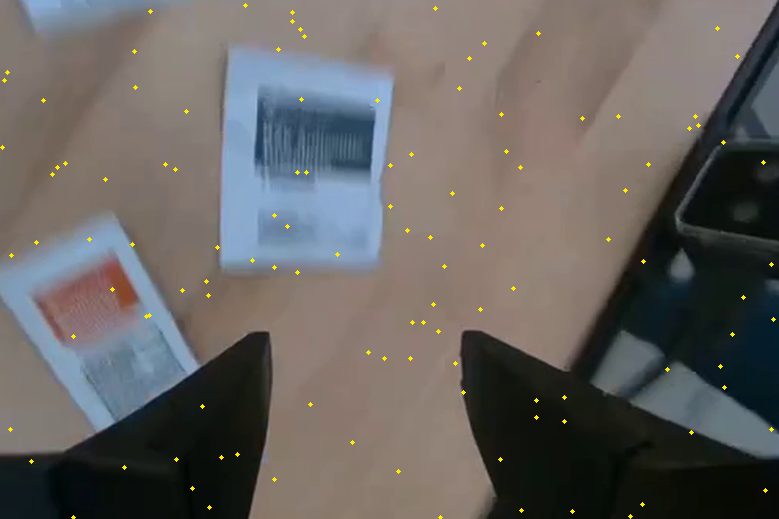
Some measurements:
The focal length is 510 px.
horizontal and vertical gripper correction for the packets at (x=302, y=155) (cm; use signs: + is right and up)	[-1.7, +3.7]
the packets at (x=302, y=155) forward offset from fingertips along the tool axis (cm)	4.9
